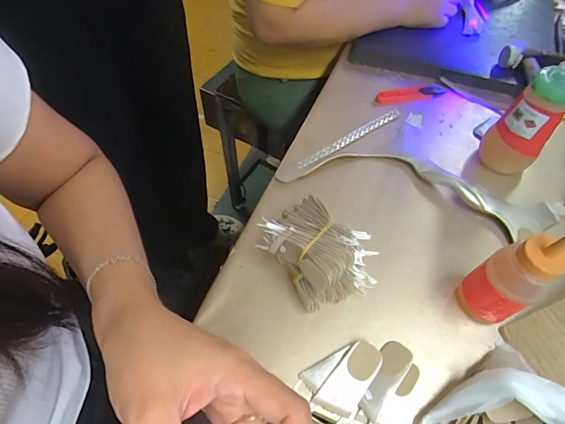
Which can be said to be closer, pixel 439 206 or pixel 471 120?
pixel 439 206

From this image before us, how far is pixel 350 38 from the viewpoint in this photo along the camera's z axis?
60.8 centimetres

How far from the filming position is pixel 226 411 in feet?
0.622

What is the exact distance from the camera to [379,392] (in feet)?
1.081

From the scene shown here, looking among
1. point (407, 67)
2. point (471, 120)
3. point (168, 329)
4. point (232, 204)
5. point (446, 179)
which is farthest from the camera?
point (232, 204)

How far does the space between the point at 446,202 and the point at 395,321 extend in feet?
0.566

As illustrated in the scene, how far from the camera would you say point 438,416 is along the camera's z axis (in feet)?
1.014

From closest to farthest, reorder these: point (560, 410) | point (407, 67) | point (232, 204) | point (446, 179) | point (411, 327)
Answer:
point (560, 410), point (411, 327), point (446, 179), point (407, 67), point (232, 204)

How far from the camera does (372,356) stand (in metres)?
0.342

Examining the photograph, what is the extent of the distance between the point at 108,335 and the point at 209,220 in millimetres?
1003

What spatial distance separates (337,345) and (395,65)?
1.479ft

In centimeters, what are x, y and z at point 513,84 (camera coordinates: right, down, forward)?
(34.1, -18.8, 54.1)

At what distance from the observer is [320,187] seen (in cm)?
46.4

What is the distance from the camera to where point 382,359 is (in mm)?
343

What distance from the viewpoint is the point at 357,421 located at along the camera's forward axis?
1.061 ft

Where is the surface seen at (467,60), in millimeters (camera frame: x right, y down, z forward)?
(289, -237, 575)

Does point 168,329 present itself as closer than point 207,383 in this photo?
No

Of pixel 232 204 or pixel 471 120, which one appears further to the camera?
pixel 232 204

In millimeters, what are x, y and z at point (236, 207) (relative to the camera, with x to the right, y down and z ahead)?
(-161, -17, 1293)

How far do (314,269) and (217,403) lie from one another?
0.161 metres

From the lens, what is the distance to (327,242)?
0.347 meters

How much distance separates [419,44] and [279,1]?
0.243 metres

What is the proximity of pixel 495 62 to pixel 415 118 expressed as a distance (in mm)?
180
